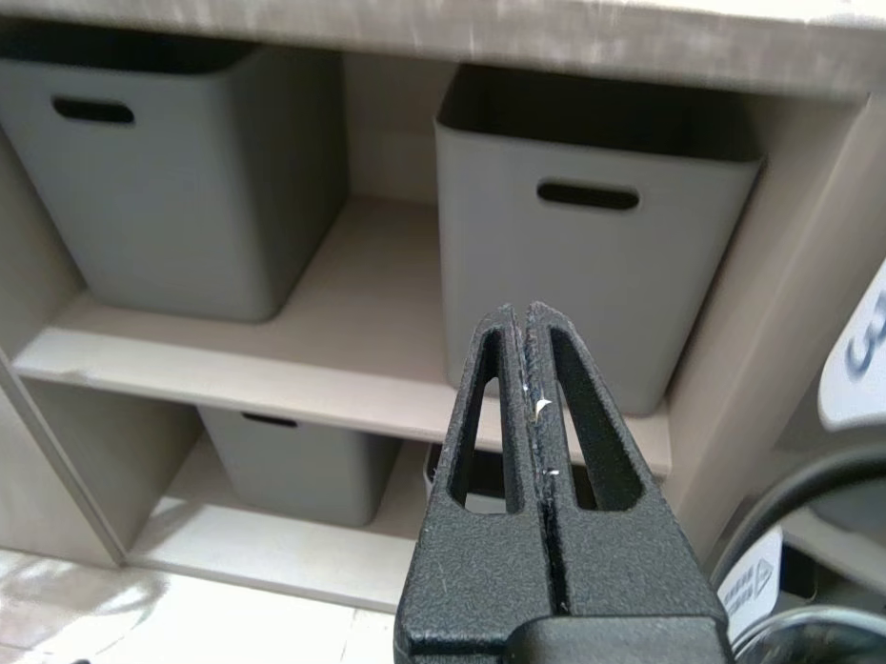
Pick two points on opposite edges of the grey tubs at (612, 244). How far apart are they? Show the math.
Real span ≈ 23.8 cm
Edge pixels: (439, 224), (722, 258)
Apparent span = √((722 - 439)² + (258 - 224)²) = 285 px
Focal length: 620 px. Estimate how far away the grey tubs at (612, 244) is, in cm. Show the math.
Depth = focal length × real span / apparent span = 620 × 23.8 / 285 = 51.8 cm
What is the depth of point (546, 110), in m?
0.662
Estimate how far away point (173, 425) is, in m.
1.003
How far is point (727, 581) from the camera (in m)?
0.404
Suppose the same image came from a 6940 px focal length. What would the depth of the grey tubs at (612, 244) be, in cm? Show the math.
Depth = focal length × real span / apparent span = 6940 × 23.8 / 285 = 579.6 cm
